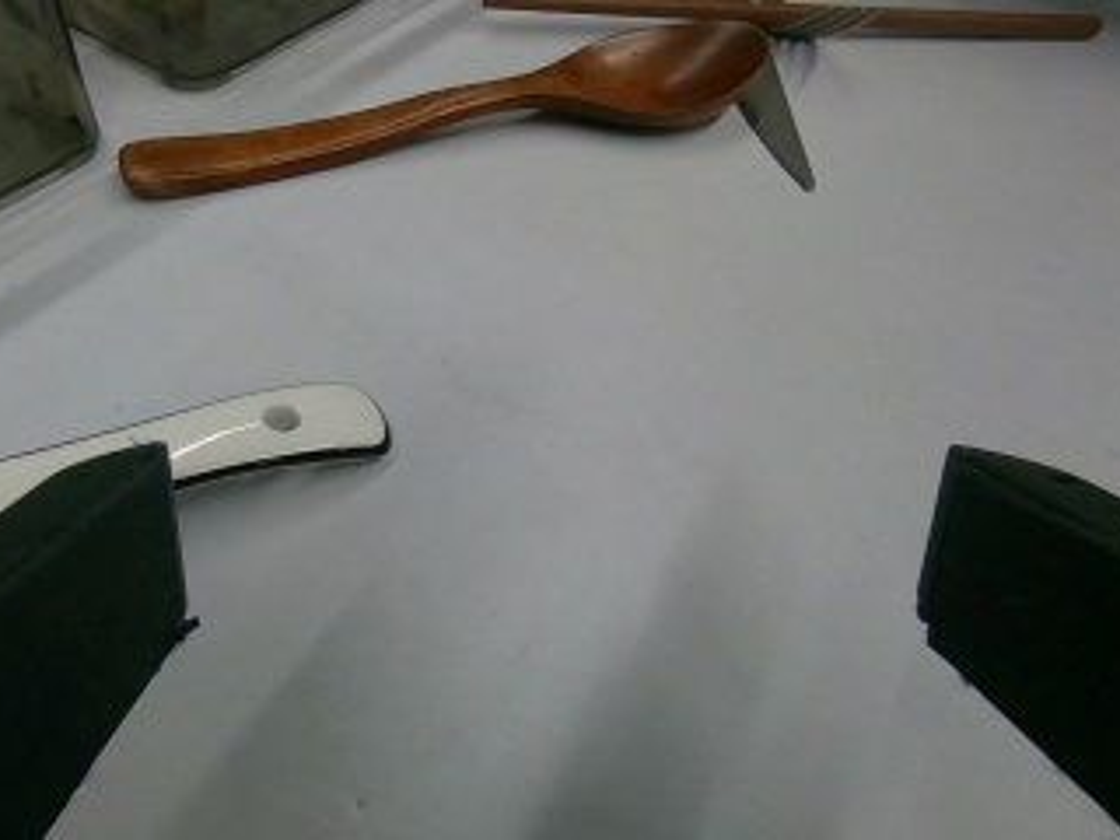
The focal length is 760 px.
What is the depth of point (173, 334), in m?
0.154
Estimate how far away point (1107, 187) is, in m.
0.234
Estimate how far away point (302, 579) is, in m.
0.127
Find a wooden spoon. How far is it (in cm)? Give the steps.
Location: (656, 78)
Edges: (119, 155), (767, 63)
Span in pixels = sqrt((767 - 119)^2 + (155 - 63)^2) = 654 px
True span: about 17.6 cm
Depth = focal length * true span / span in pixels = 760 * 17.6 / 654 = 20.5 cm
